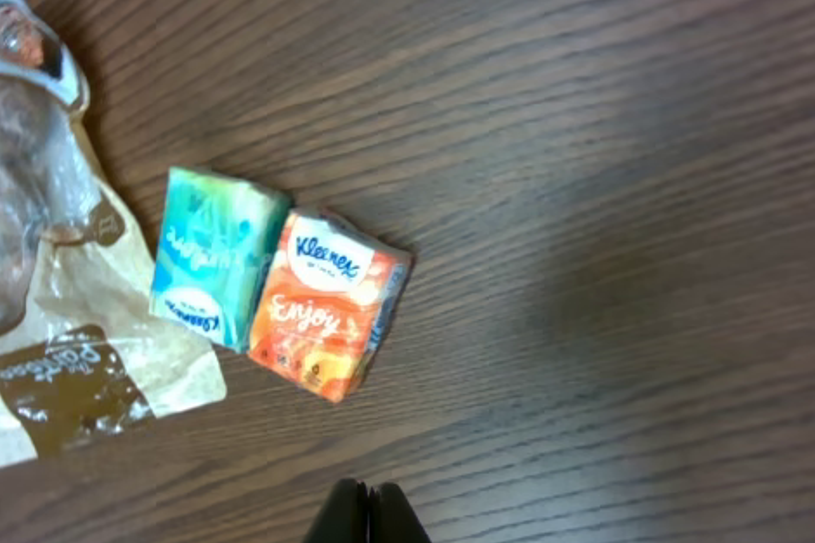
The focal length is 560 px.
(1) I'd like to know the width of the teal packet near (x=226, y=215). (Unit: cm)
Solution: Just about 5.1 centimeters.
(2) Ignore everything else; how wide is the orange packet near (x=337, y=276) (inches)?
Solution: About 2.2 inches across.
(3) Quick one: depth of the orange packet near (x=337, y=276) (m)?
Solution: That's 0.234 meters.
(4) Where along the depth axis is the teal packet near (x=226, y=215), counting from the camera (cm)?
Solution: I'd say 24.7 centimeters.
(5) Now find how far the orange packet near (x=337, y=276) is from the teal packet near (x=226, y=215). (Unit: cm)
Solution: roughly 5.8 centimeters
